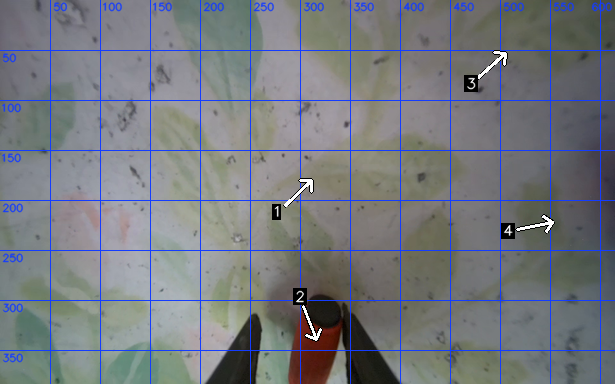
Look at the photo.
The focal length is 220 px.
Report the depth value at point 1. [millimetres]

86 mm

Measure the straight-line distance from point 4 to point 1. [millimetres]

95 mm

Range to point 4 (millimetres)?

84 mm

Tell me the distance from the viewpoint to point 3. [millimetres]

71 mm

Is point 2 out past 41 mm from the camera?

yep

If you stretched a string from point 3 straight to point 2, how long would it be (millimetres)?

116 mm

